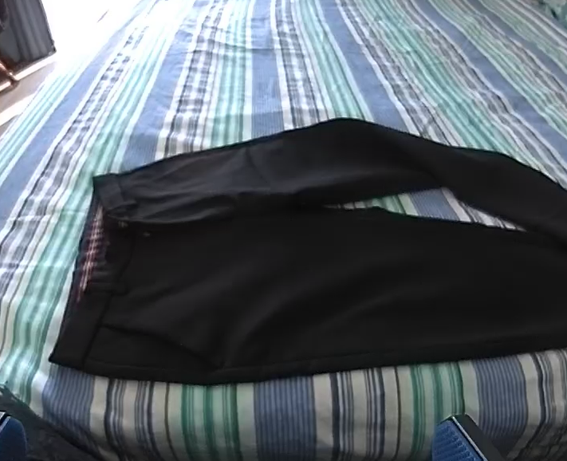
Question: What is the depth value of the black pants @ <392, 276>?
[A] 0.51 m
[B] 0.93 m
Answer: [A] 0.51 m

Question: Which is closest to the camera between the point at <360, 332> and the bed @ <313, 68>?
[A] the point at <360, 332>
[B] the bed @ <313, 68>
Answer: [A] the point at <360, 332>

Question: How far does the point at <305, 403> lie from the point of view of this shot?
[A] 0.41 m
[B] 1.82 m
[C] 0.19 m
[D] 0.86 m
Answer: [A] 0.41 m

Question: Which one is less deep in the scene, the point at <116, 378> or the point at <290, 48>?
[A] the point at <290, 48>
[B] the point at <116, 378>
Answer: [B] the point at <116, 378>

